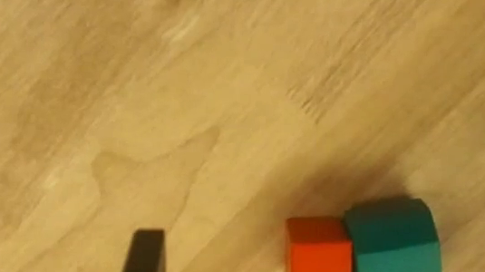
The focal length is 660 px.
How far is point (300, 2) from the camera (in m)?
0.302
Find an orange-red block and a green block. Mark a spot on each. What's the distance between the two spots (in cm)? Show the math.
Orange-red block: pixel (317, 240), depth ≈ 30.2 cm
Green block: pixel (390, 225), depth ≈ 30.4 cm
Gap across the image ≈ 3.4 cm
Depth gap = 30.4 - 30.2 = 0.2 cm
Total distance = √(gap across the image² + depth gap²) = √(3.4² + 0.2²) = 3.4 cm
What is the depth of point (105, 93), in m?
0.316
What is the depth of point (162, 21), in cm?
30.6
